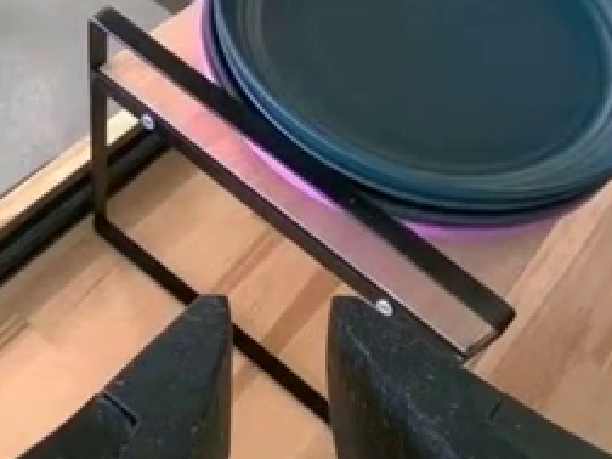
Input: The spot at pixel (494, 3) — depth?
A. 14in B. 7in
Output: A
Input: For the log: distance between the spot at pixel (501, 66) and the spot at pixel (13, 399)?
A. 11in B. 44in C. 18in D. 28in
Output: A
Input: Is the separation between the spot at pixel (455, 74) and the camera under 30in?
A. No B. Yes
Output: B
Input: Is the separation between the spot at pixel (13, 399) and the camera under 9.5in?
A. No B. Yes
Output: A
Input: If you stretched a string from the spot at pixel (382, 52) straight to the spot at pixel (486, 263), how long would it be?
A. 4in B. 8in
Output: A
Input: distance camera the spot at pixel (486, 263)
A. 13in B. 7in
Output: A
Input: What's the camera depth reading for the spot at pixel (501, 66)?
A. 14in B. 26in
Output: A
